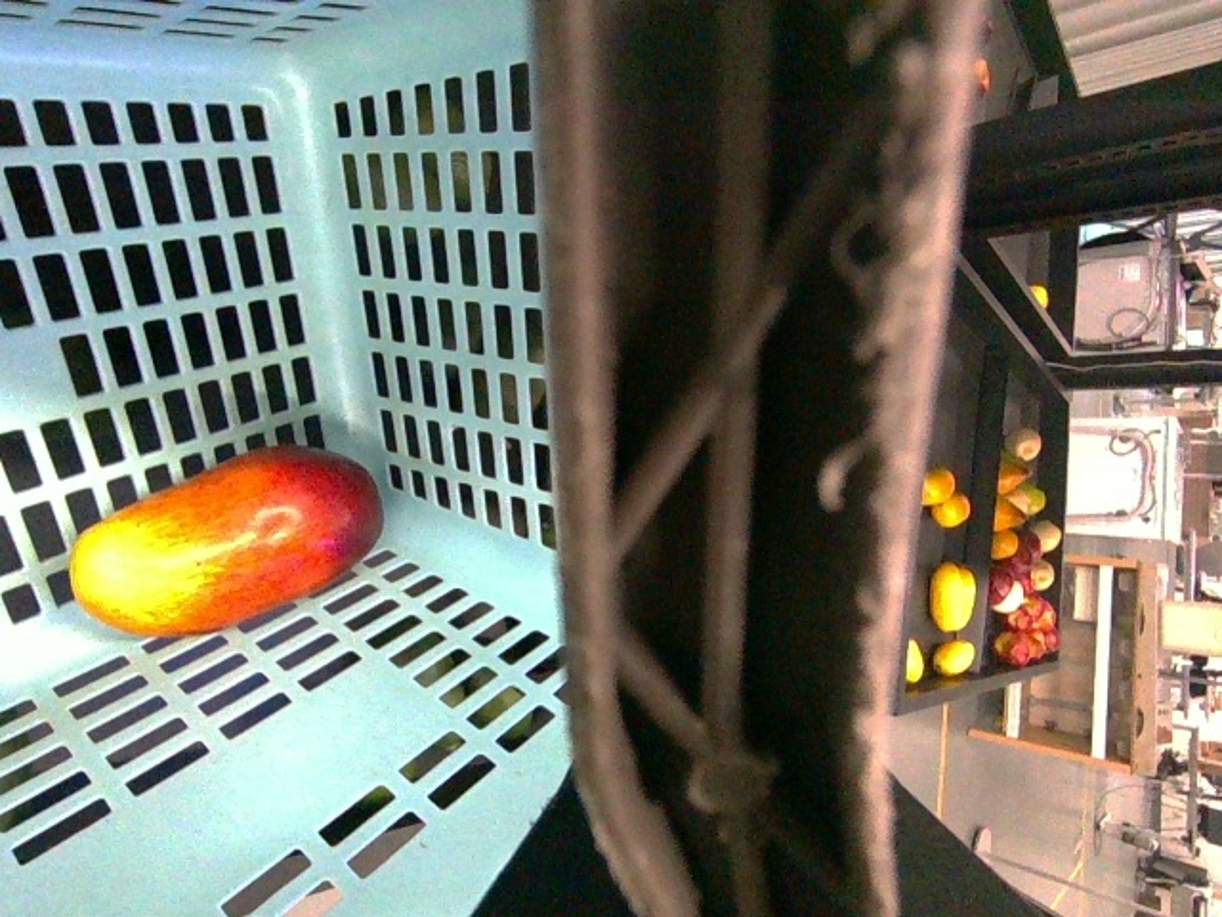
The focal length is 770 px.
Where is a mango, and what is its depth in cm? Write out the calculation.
Location: (226, 541)
Edges: (198, 476), (256, 616)
Span in pixels = √((256 − 198)² + (616 − 476)²) = 152 px
Actual span ≈ 5.6 cm
Distance from the camera = focal length × actual span ÷ span in pixels = 770 × 5.6 ÷ 152 = 28.4 cm
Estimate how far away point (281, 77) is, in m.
0.29
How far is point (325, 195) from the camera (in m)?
0.31
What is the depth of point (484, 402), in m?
0.30
